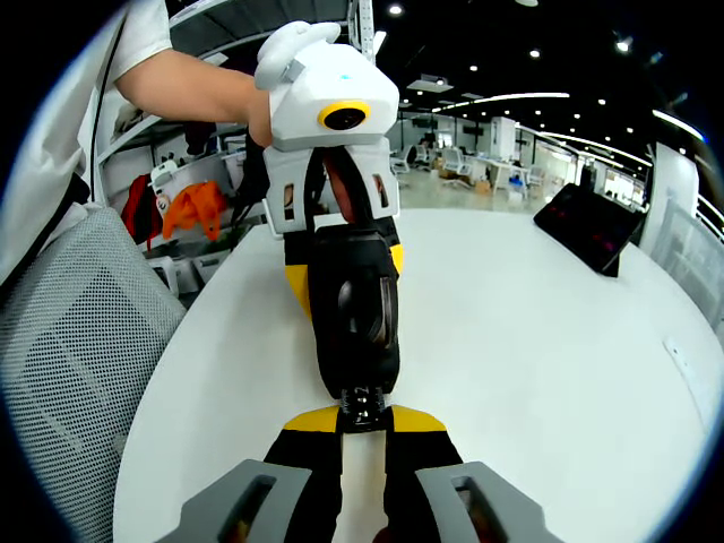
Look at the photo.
[request] How far away does the small dark hook near (360, 407) sit from the point where this was shot in inches? Round it. Tell me briefly.
[reply] The small dark hook near (360, 407) sits about 4 in away.
[request] How far away does the point at (532, 343) sit from the point where this was shot in inches? Round it. Tell me briefly.
[reply] The point at (532, 343) sits about 6 in away.
[request] How far away does the point at (489, 445) sit from the point where this was shot in inches? Round it. Tell me briefly.
[reply] The point at (489, 445) sits about 4 in away.
[request] How far away does the point at (354, 427) sit from the point where this was shot in inches? Round it. Tell me briefly.
[reply] The point at (354, 427) sits about 4 in away.
[request] How far away does the point at (448, 196) sit from the point where this was shot in inches? Round it. Tell me briefly.
[reply] The point at (448, 196) sits about 132 in away.
